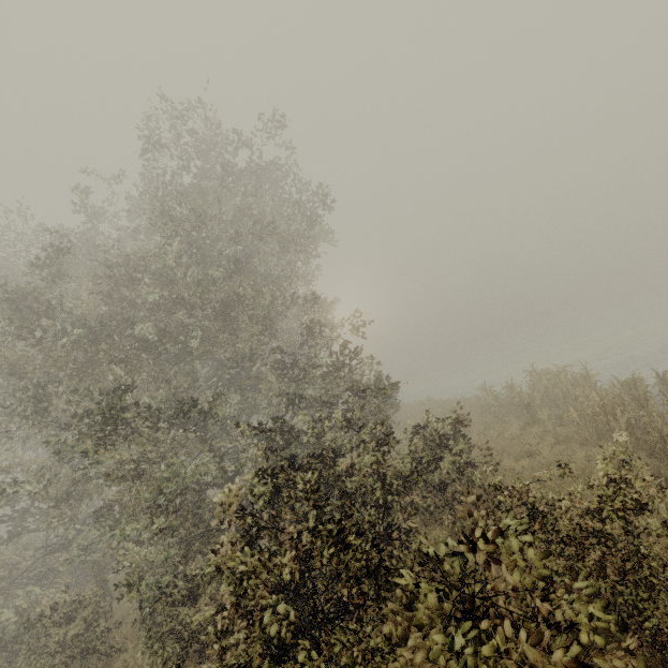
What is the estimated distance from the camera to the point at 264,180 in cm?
1389

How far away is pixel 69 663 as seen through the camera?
9.53 metres

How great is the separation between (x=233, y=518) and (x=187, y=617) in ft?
19.3

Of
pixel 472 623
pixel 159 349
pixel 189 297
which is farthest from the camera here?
pixel 159 349

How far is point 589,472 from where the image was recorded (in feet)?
32.6

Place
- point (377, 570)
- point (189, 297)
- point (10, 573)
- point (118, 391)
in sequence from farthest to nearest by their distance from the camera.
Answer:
point (10, 573) → point (189, 297) → point (118, 391) → point (377, 570)

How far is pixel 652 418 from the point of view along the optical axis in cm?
988

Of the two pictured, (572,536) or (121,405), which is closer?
(572,536)

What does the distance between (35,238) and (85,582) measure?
17685 millimetres

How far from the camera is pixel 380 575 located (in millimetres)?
4494

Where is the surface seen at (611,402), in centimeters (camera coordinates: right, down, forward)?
(834, 206, 1022)

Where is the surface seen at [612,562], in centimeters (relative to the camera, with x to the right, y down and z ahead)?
(406, 333, 494)

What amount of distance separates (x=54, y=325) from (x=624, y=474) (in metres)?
12.0

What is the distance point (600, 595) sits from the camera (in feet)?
16.1

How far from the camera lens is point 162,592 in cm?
837

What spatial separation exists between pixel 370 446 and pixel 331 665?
3.76m

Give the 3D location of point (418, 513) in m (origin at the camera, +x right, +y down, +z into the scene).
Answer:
(2.88, 6.09, 11.61)

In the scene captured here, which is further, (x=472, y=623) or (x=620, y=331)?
(x=620, y=331)

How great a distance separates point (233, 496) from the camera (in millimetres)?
4340

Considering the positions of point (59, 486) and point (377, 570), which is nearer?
point (377, 570)

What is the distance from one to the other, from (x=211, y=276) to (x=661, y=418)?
13482 millimetres

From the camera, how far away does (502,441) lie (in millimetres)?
14544
